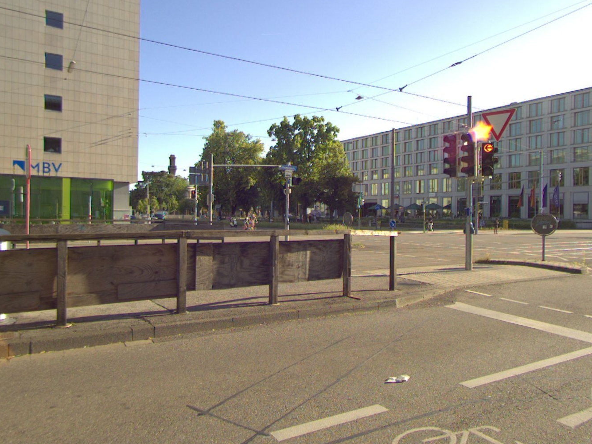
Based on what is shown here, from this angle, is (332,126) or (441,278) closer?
(441,278)

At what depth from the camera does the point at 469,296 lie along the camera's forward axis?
7947mm

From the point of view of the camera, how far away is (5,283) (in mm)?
4622

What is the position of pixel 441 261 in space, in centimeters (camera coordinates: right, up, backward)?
(434, -113, -1346)

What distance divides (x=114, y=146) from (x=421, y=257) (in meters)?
31.0

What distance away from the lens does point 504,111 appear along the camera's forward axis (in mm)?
10981

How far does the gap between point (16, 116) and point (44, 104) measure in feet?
24.3

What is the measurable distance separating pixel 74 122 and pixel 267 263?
35166mm

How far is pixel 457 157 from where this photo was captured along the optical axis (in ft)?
37.7

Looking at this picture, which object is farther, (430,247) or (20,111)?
(20,111)

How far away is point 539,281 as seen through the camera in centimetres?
979

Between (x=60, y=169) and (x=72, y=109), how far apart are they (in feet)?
16.3

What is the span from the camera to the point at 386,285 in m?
8.37

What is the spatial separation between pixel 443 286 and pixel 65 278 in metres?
6.72

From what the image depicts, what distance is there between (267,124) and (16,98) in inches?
1486

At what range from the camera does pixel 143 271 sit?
215 inches

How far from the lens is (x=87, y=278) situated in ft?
16.8

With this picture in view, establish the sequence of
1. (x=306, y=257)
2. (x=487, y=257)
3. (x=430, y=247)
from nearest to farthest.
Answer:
(x=306, y=257) < (x=487, y=257) < (x=430, y=247)

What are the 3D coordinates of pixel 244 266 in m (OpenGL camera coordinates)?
(-0.76, -0.62, -6.29)

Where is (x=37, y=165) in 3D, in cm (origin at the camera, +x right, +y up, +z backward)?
(-1882, 392, -3056)

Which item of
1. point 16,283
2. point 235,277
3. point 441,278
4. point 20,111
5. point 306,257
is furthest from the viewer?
point 20,111

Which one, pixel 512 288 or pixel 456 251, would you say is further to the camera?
pixel 456 251

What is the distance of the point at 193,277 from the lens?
5821 millimetres
